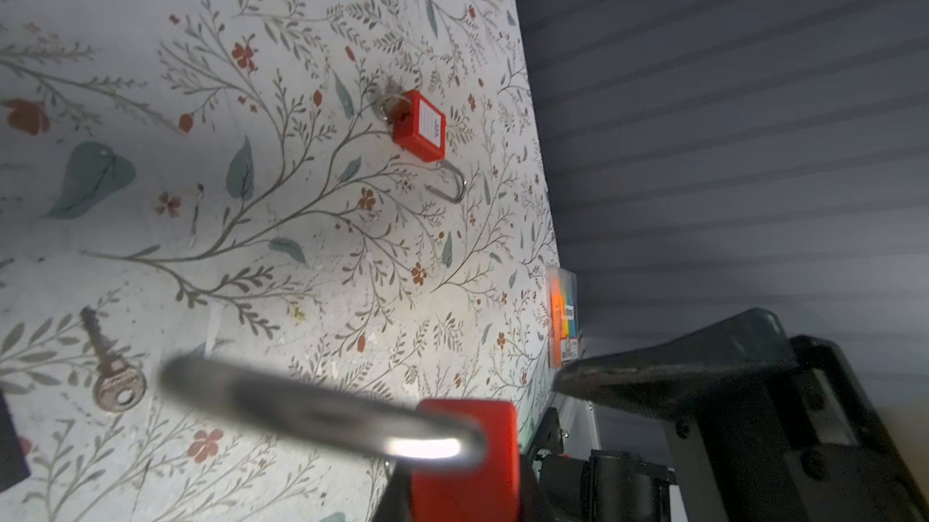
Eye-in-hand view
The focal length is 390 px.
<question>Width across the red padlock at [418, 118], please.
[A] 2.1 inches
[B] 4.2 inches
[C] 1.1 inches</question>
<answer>A</answer>
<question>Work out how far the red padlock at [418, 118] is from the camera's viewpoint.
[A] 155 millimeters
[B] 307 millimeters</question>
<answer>B</answer>
